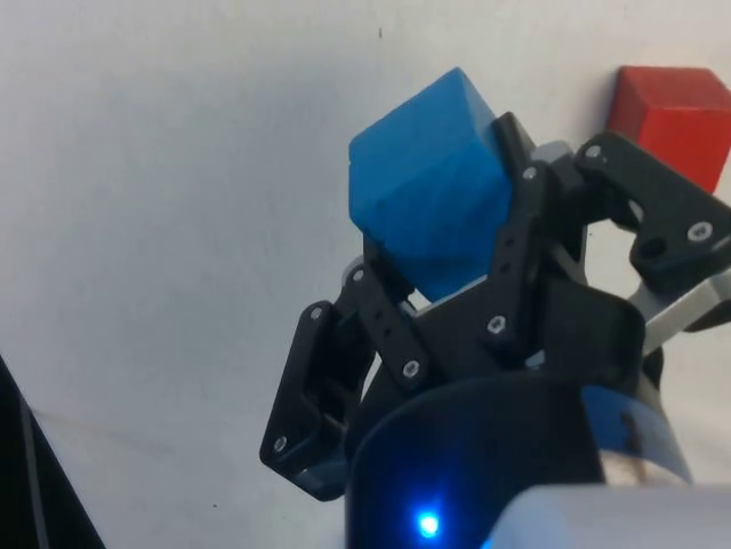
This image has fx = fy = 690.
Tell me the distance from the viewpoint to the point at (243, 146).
41.1 cm
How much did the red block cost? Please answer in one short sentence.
I can't tell its price from the photo.
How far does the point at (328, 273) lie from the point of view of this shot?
47.1 cm
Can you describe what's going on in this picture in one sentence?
A black robotic gripper is holding a blue block above a pale surface, with a red block lying nearby.
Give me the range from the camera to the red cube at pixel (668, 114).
34.6 cm
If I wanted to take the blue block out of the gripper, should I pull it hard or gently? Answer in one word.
Gently
